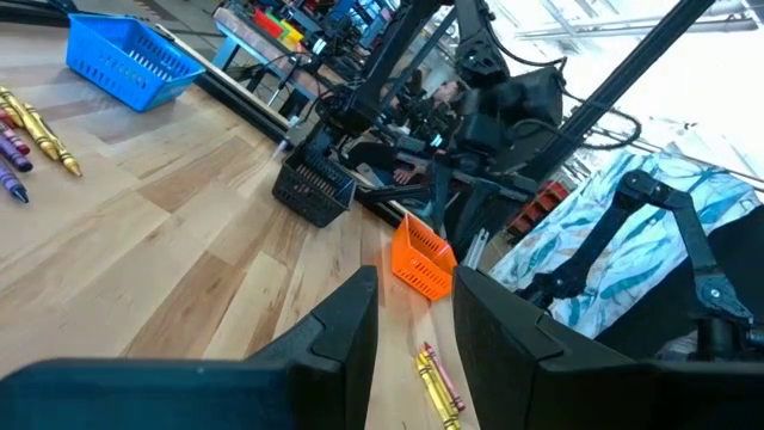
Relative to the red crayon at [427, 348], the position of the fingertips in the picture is higher.
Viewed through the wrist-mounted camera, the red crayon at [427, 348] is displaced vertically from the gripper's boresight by 264 millimeters down.
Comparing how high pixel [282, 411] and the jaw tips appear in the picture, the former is lower.
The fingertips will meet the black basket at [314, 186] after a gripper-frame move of 108 millimeters left, 85 millimeters down and 412 millimeters forward.
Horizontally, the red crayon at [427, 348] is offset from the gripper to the right.
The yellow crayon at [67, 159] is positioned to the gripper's left.
